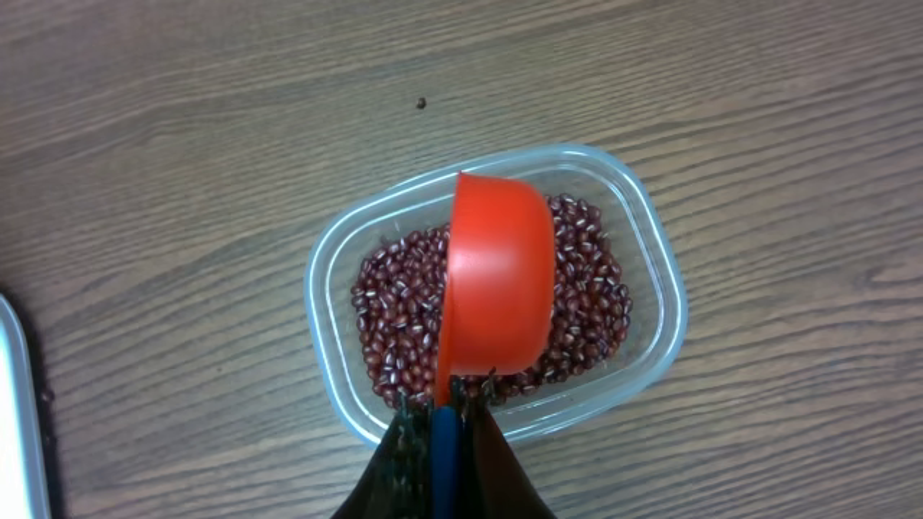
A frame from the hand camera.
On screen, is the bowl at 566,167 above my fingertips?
Yes.
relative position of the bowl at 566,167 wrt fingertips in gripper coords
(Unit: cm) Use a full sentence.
In the end effector's own frame, reaching the bowl at 566,167 takes a move of 4.9 cm right, 1.9 cm up and 14.3 cm forward.
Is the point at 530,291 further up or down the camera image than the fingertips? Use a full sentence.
The point at 530,291 is further up in the camera image.
